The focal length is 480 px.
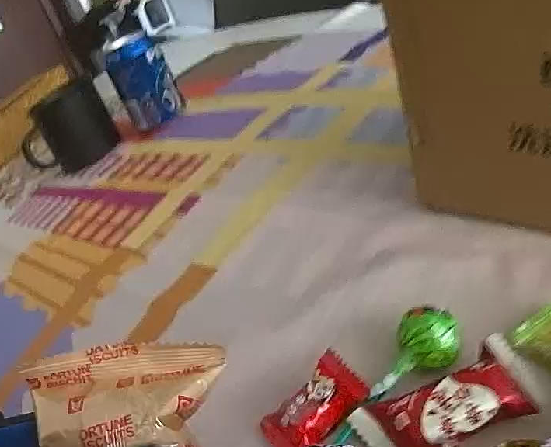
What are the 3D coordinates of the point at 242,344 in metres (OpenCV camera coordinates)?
(-0.016, 0.056, 0.220)

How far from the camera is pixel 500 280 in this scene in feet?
0.649

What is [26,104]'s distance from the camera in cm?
78.8

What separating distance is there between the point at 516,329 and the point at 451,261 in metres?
0.057

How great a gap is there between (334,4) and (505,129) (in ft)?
2.589

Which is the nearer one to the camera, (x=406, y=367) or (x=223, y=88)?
(x=406, y=367)

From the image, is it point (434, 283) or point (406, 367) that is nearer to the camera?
point (406, 367)

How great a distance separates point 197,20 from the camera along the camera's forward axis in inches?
80.69

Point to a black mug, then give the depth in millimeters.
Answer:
(75,124), 503 millimeters

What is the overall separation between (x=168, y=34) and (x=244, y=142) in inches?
74.03

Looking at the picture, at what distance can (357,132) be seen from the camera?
1.161 ft

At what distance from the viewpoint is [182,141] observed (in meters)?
0.461

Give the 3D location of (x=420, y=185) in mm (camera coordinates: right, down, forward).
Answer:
(73, -22, 240)

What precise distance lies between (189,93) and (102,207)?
245 millimetres

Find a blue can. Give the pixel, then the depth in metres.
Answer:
[141,81], 0.485 metres

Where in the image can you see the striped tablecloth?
(250, 272)

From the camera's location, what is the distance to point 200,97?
56.8 centimetres

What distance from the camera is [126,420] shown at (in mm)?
117

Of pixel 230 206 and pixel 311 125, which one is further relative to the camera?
pixel 311 125

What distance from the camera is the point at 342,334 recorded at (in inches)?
8.03
